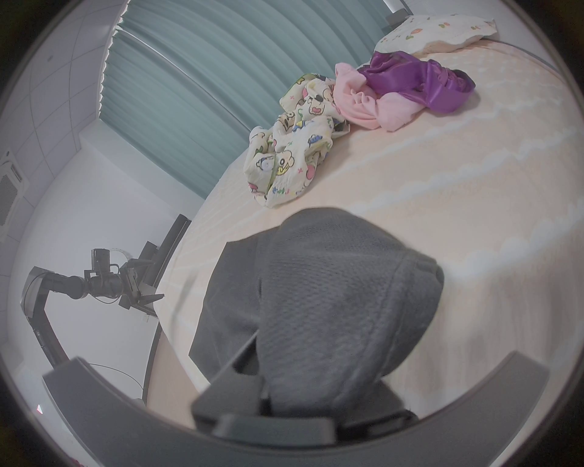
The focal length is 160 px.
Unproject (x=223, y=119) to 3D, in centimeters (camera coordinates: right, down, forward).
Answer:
(-72.6, -121.8, 136.9)

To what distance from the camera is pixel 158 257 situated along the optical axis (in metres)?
1.85

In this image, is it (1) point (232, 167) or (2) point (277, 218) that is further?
(1) point (232, 167)

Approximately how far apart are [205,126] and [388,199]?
6.800ft

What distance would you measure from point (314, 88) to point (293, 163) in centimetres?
16.1

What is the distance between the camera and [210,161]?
1.87 m

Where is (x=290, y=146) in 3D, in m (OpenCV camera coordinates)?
(-0.001, -0.120, 0.200)

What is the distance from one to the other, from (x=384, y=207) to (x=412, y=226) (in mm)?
33

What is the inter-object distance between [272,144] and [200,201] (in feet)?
9.09

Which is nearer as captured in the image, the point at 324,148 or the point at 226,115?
the point at 324,148

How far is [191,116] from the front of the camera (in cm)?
133.9

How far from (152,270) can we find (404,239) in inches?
105.79

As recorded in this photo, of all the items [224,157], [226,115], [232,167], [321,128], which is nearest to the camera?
[321,128]

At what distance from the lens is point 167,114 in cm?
128.7

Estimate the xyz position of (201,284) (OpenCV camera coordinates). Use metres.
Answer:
(-0.208, 0.116, 0.324)

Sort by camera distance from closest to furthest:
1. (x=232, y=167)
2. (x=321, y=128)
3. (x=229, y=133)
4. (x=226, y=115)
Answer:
(x=321, y=128), (x=232, y=167), (x=226, y=115), (x=229, y=133)

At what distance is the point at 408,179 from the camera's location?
125 millimetres

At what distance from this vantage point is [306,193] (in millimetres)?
230

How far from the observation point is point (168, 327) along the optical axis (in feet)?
1.17

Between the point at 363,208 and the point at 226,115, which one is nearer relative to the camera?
the point at 363,208

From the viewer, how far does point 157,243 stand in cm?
195.7

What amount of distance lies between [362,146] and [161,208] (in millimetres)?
2840

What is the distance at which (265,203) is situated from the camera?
0.847 feet
